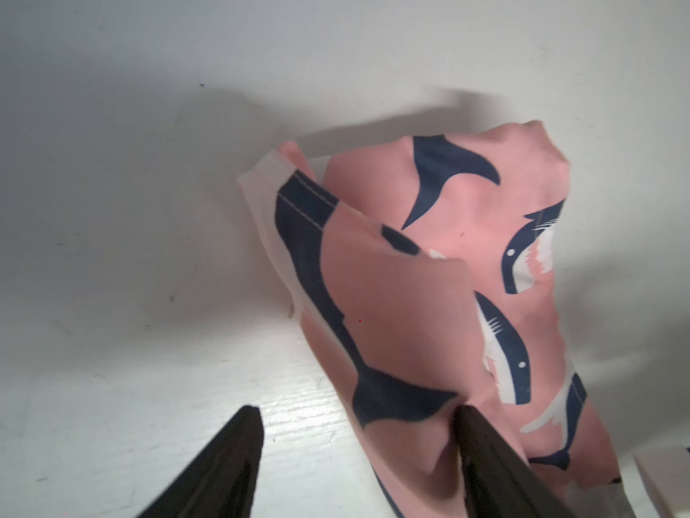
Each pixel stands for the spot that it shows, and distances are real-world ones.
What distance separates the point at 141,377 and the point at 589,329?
0.272 metres

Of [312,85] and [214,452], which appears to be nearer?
[214,452]

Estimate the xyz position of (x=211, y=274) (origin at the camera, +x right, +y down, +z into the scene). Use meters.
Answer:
(-0.058, 0.006, 0.131)

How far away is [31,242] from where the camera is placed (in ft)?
0.372

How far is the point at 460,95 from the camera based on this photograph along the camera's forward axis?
158mm

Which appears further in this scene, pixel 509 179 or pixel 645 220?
pixel 645 220

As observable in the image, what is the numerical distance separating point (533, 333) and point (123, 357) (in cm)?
21.0

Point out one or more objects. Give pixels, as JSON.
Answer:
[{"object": "pink shorts", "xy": [421, 278]}]

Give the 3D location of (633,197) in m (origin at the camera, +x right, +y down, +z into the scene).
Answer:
(0.218, -0.044, 0.205)

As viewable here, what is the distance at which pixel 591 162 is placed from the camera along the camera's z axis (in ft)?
0.626

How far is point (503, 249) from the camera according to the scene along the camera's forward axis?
0.155 m

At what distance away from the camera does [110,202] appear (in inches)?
4.67

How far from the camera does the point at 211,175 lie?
0.127 metres

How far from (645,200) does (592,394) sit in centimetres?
14.5

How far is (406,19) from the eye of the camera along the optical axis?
14.6 cm

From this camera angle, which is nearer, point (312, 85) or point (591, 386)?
point (312, 85)

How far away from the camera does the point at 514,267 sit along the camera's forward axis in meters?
0.162
